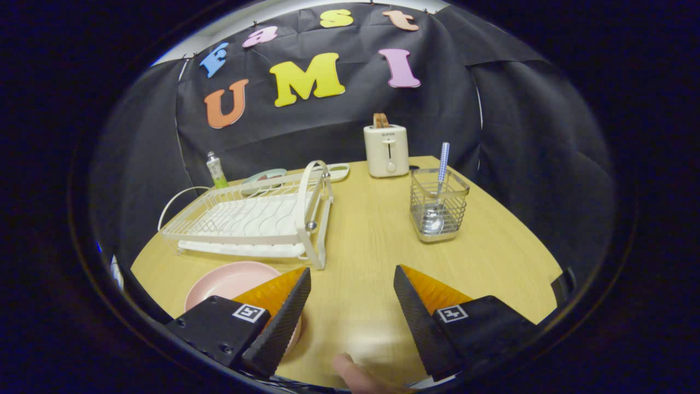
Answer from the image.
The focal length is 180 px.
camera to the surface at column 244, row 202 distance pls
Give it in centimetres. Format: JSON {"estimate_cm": 45.9}
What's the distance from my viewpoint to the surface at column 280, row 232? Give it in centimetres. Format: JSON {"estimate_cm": 32.6}
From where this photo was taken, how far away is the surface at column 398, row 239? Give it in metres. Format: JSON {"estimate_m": 0.281}
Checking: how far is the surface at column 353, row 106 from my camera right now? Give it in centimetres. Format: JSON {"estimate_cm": 68.3}
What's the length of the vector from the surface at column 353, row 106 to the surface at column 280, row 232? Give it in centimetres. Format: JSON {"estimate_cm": 67.7}
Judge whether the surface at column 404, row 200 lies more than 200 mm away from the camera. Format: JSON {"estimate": true}
